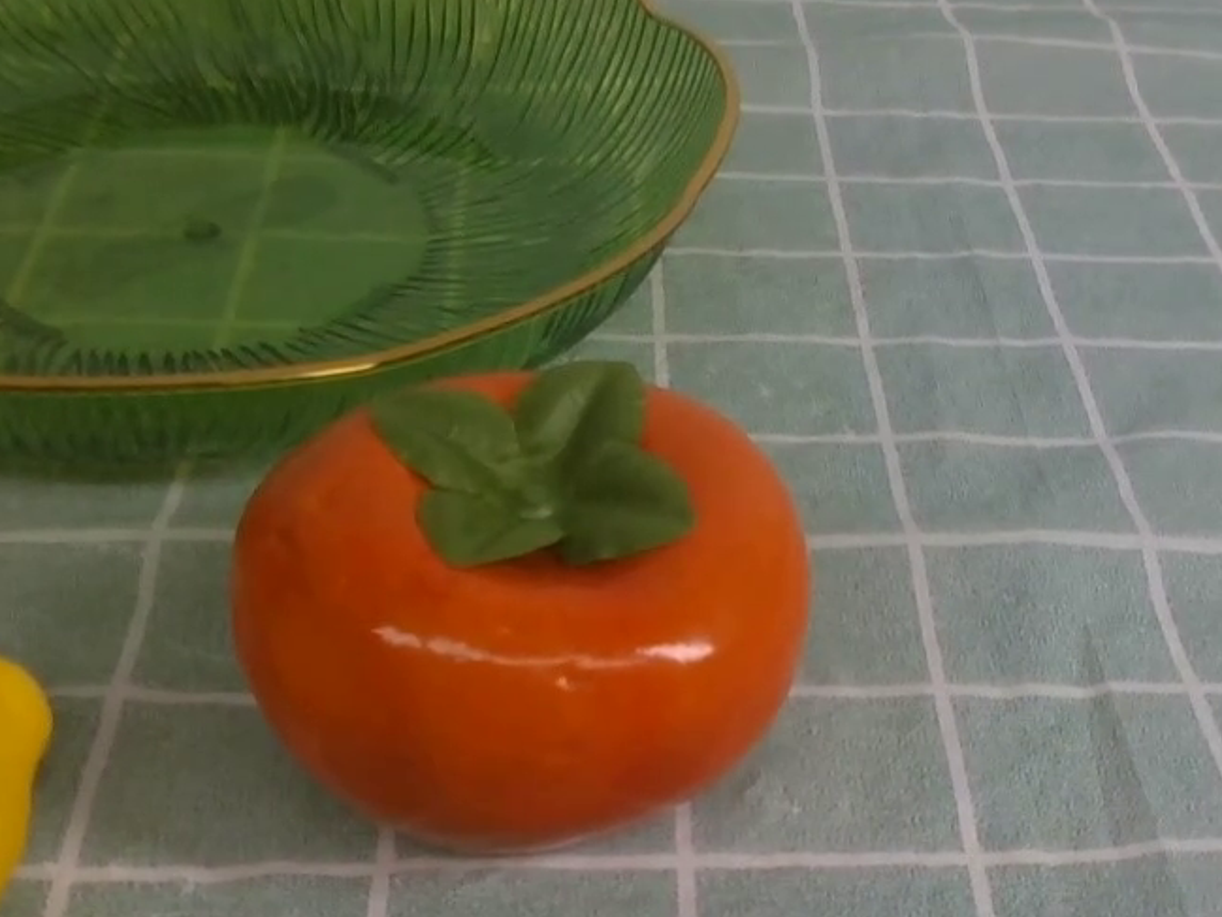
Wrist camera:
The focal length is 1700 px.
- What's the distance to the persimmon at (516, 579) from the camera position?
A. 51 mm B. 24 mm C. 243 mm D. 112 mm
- C
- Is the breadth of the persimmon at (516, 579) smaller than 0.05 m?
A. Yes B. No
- B
